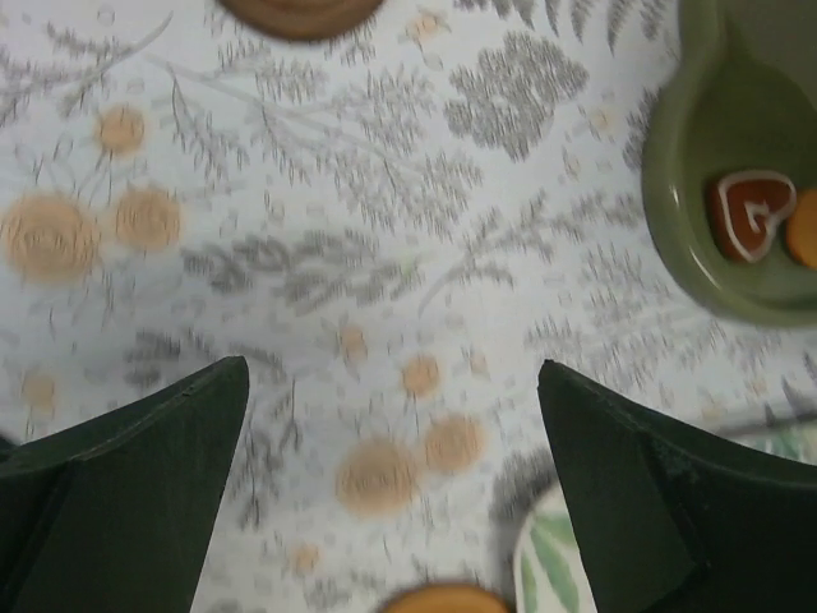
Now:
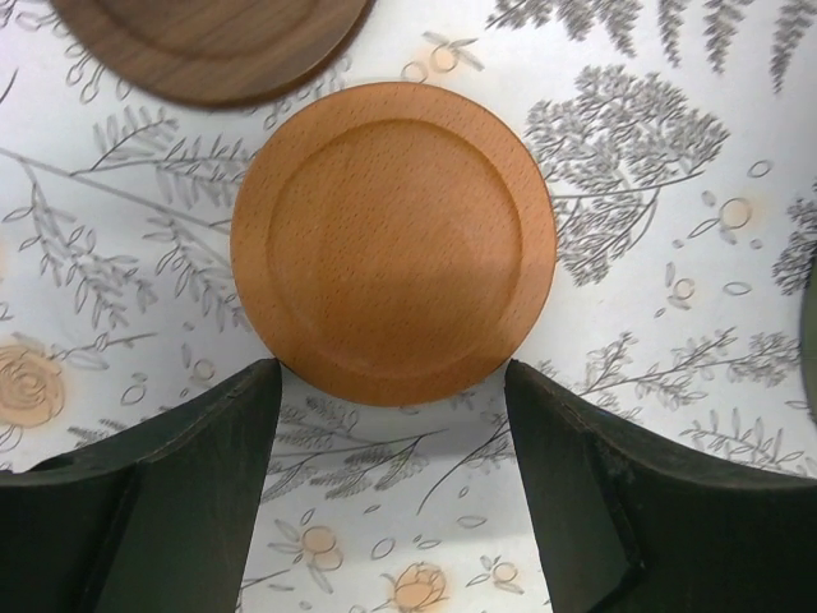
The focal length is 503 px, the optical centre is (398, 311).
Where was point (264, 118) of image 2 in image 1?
[324, 49]
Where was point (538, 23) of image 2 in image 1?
[481, 7]
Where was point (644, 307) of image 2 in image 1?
[552, 175]
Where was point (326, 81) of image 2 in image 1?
[361, 30]
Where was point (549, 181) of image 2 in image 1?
[492, 98]
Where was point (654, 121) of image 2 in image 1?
[548, 66]
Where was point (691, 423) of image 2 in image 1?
[586, 252]
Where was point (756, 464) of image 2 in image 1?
[629, 280]
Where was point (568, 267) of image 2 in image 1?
[506, 150]
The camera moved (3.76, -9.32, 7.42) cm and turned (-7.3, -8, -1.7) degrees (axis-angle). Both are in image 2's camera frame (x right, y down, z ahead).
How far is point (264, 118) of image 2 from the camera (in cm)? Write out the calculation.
Match in image 1: (324, 49)
Lens distortion: small
Without the rotation = (324, 49) rotated by (7.3, 8, 1.7) degrees = (401, -37)
Shift in y = -37 − 118 = -155 px
Pixels from centre = -37 − 311 = -348 px
Depth = (focal length × move down − pixels from centre × move ahead) ÷ shift = (503 × (-9.32) − (-348) × 7.42) ÷ (-155) = (-4687.96 − (-2582.16)) ÷ (-155) = -2105.8 ÷ (-155) = 13.6 cm
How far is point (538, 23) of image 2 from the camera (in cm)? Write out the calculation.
Match in image 1: (481, 7)
Lens distortion: small
Without the rotation = (481, 7) rotated by (7.3, 8, 1.7) degrees = (579, -98)
Shift in y = -98 − 23 = -121 px
Pixels from centre = -98 − 311 = -409 px
Depth = (focal length × move down − pixels from centre × move ahead) ÷ shift = (503 × (-9.32) − (-409) × 7.42) ÷ (-121) = (-4687.96 − (-3034.78)) ÷ (-121) = -1653.18 ÷ (-121) = 13.7 cm
